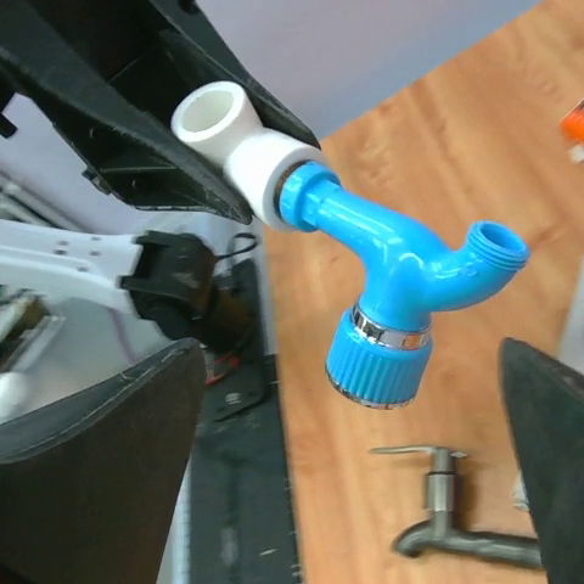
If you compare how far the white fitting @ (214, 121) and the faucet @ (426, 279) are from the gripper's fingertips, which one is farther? the white fitting
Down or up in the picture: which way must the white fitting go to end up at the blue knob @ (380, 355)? down
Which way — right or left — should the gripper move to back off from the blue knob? left
